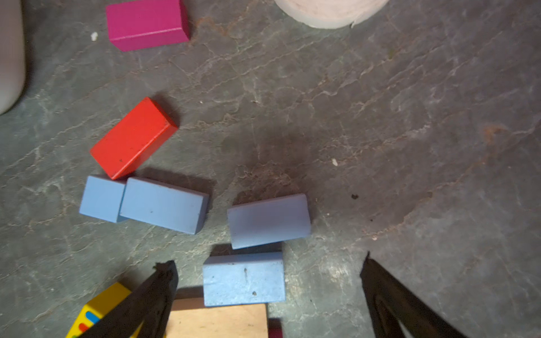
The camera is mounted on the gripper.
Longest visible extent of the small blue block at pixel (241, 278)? The actual length of the small blue block at pixel (241, 278) is close to 59 mm.
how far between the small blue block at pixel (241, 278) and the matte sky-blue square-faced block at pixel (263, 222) The actual distance between the small blue block at pixel (241, 278) and the matte sky-blue square-faced block at pixel (263, 222) is close to 41 mm.
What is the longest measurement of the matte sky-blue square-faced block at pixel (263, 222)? The longest measurement of the matte sky-blue square-faced block at pixel (263, 222) is around 60 mm.
